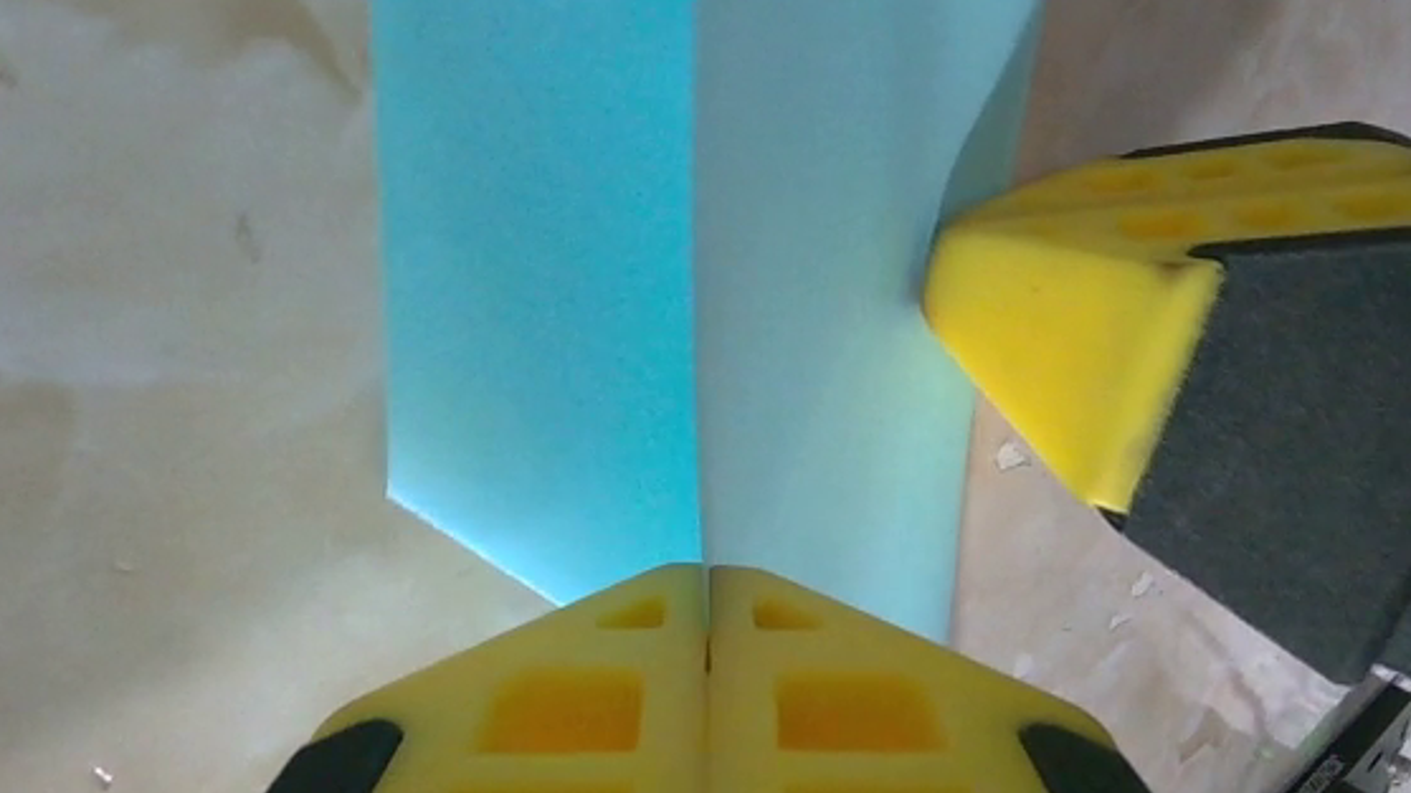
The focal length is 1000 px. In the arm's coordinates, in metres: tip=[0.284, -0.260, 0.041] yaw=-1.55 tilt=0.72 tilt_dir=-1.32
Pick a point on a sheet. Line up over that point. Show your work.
Sheet: pixel (540, 95)
Going straight down, the gripper lands at: (566, 510)
Gap right in the image: about -0.001 m
Gap up in the image: about 0.046 m
Image right, in the arm's axes = (cos(yaw), sin(yaw)) = (cos(-1.55), sin(-1.55)) = (0.021, -1.000)
Image up, in the arm's axes = (-sin(yaw), cos(yaw)) = (1.000, 0.021)
Move = gap right * image right + gap up * image up = -0.001 * (0.021, -1.000) + 0.046 * (1.000, 0.021) = (0.046, 0.002) m
Target = tip + move = (0.284, -0.260) + (0.046, 0.002) = (0.330, -0.258) m
Distance to move = sqrt(0.046^2 + 0.002^2) = 0.046 m
Lined up before the move (within 0.02 m)? 0.046 >= 0.02, so no
